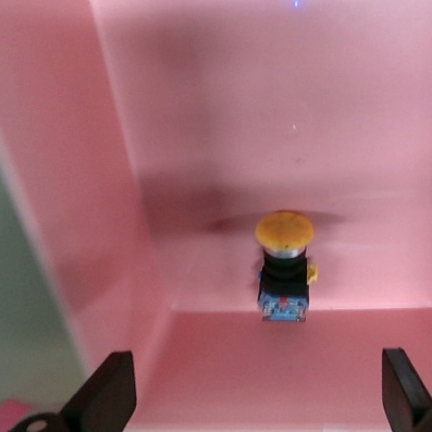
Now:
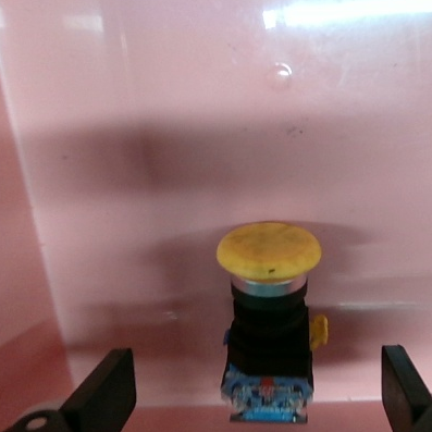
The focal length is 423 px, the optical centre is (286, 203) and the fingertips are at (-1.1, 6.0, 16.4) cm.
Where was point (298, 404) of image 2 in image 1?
[300, 312]
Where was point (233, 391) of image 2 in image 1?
[264, 305]
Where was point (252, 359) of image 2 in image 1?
[275, 288]
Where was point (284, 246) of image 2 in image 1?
[293, 230]
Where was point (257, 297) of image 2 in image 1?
[278, 258]
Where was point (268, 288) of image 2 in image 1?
[284, 254]
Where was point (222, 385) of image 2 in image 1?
[257, 302]
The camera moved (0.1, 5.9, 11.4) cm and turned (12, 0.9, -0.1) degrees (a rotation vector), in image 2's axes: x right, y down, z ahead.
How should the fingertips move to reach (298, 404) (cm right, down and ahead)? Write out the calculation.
Match in image 1: (300, 312)
Lens distortion: small
Without the rotation = (300, 312) rotated by (-12, -0.9, 0.1) degrees = (294, 413)
Parallax in y = 413 - 404 = 9 px, too small to triangulate
Depth by eye ≈ 15.9 cm
Right of the camera = (x - centre x) · depth / focal length = (298 - 286) · 15.9 / 423 = 0.5 cm
Down from the camera = (y - centre y) · depth / focal length = (404 - 203) · 15.9 / 423 = 7.6 cm
From the fingertips = (right, down, depth) - fingertips = (0.5, 7.6, 15.9) - (-1.1, 6.0, 16.4) = (1.6, 1.6, -0.5) cm
Is that point where the fingertips would close? maybe
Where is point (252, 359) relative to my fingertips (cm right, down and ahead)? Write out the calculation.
Match in image 1: (275, 288)
Lens distortion: small
Without the rotation = (275, 288) rotated by (-12, -0.9, 0.1) degrees = (267, 386)
Parallax in y = 386 - 359 = 27 px
Pixels from centre = 386 - 203 = 183 px
Depth = (focal length · move down - pixels from centre · move ahead) / parallax = (423 · 5.9 - 183 · 11.4) / 27 = (2495.7 - 2086.2) / 27 = 409.5 / 27 = 15.2 cm
Right of the camera = (x - centre x) · depth / focal length = (252 - 286) · 15.2 / 423 = -1.2 cm
Down from the camera = (y - centre y) · depth / focal length = (359 - 203) · 15.2 / 423 = 5.6 cm
From the fingertips = (right, down, depth) - fingertips = (-1.2, 5.6, 15.2) - (-1.1, 6.0, 16.4) = (-0.1, -0.4, -1.2) cm
Is that point where the fingertips would close? yes
